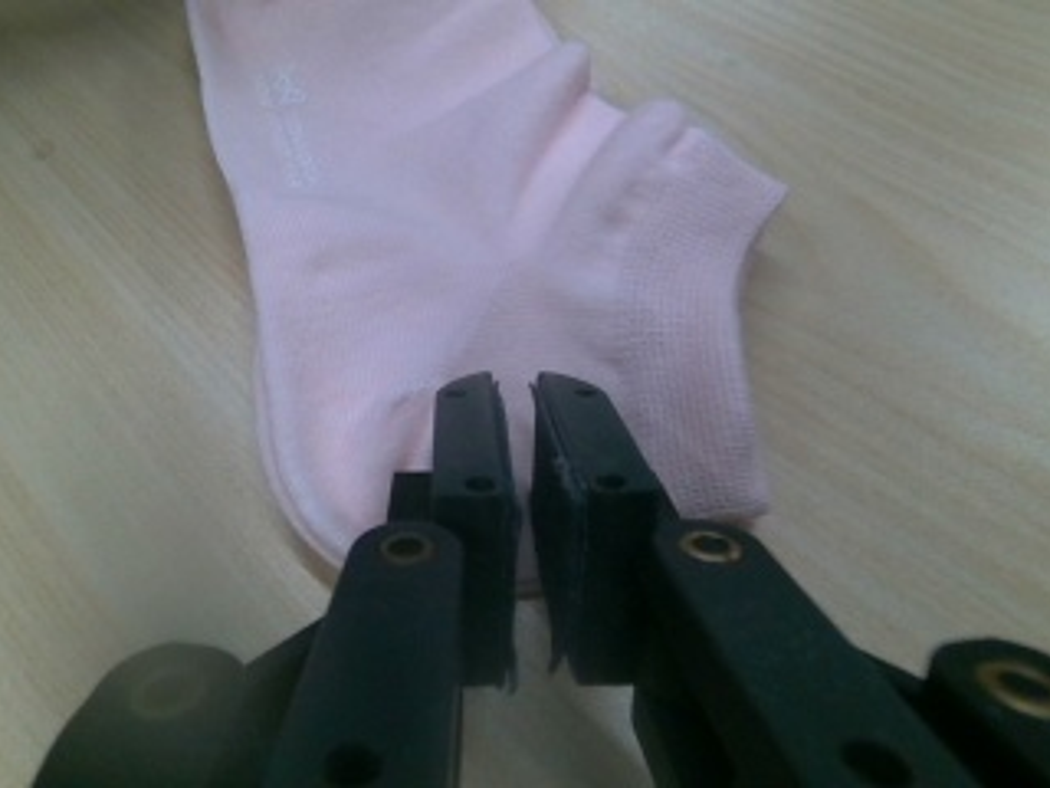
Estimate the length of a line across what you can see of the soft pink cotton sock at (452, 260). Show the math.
Real span ≈ 8.9 cm
Edge pixels: (255, 281), (757, 228)
Apparent span = √((757 − 255)² + (281 − 228)²) = 505 px
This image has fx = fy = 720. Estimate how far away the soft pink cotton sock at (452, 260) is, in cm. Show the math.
Distance from the camera = focal length × real span / apparent span = 720 × 8.9 / 505 = 12.7 cm
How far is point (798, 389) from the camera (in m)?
0.12
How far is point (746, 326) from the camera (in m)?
0.12
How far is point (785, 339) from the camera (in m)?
0.13
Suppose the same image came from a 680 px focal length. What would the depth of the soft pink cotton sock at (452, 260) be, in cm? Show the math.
Distance from the camera = focal length × real span / apparent span = 680 × 8.9 / 505 = 12.0 cm
